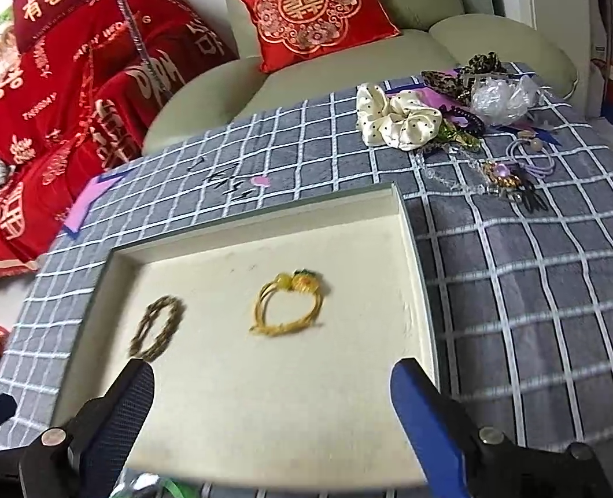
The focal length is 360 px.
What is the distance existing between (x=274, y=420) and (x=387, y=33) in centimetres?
95.6

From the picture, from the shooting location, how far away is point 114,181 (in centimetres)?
53.3

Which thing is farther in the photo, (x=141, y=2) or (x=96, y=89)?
(x=141, y=2)

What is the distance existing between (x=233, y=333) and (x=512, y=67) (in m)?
0.493

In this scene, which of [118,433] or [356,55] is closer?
[118,433]

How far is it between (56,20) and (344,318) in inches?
73.11

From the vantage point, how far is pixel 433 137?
31.2 centimetres

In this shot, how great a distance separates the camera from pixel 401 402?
99 millimetres

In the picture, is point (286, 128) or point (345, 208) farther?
point (286, 128)

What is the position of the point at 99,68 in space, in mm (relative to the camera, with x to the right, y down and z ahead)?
(-612, -569, 853)

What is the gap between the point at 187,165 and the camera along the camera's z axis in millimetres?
470

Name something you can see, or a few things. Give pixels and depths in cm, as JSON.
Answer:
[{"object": "cream scrunchie", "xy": [397, 118], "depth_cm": 32.8}]

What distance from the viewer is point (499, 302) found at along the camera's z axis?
0.214 meters

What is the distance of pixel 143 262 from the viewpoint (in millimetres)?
349

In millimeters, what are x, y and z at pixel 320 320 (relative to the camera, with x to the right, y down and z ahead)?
(10, 50, 246)

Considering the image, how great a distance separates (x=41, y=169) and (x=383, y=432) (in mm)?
1484

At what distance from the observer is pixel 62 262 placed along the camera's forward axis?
424mm

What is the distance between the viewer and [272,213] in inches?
11.60
